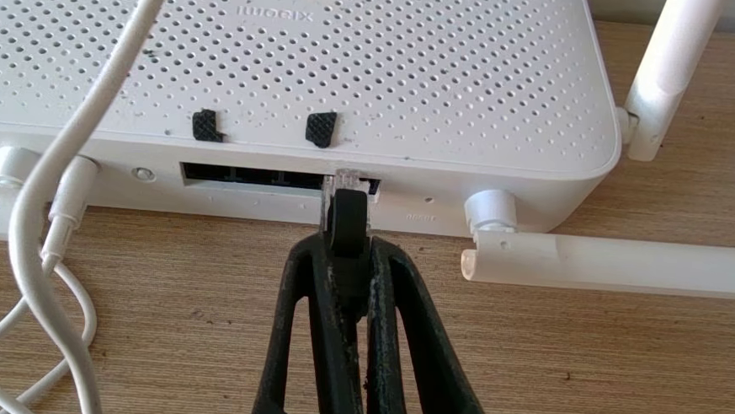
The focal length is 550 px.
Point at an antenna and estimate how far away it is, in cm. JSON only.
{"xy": [679, 58], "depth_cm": 17.4}
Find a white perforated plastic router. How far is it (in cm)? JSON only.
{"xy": [447, 58], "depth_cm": 18.3}
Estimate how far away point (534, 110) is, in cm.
17.4
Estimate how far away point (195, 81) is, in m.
0.178
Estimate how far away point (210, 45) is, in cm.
18.4
